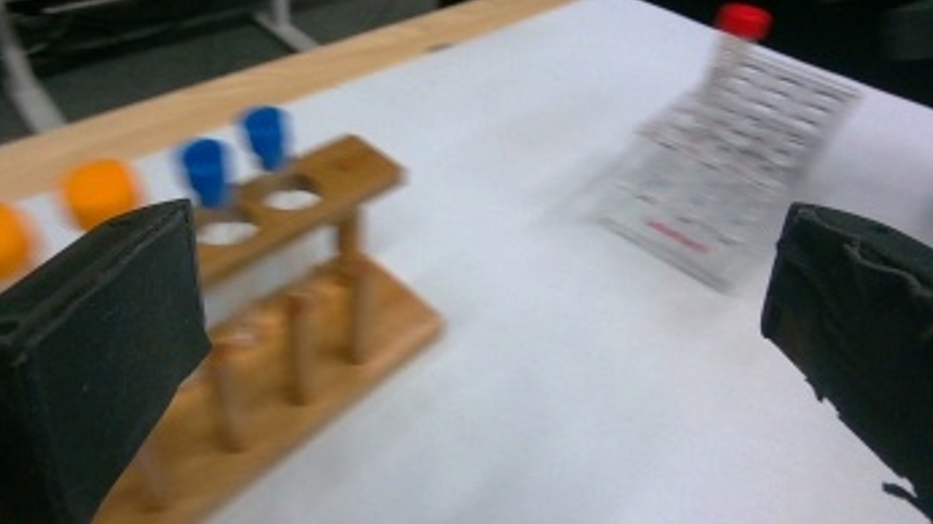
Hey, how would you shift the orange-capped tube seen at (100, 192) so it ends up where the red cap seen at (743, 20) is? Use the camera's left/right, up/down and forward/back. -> Right 258 mm, up 94 mm and forward 145 mm
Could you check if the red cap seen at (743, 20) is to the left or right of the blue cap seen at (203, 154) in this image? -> Right
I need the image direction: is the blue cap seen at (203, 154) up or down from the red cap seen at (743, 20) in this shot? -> Down
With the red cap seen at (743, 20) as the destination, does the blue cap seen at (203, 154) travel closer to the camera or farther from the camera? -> Farther
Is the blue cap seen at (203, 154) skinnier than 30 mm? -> Yes
